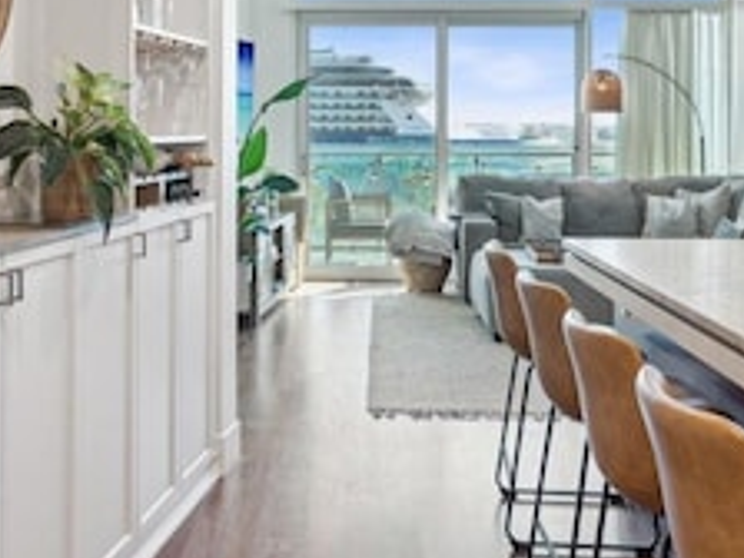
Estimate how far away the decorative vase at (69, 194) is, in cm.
284.2
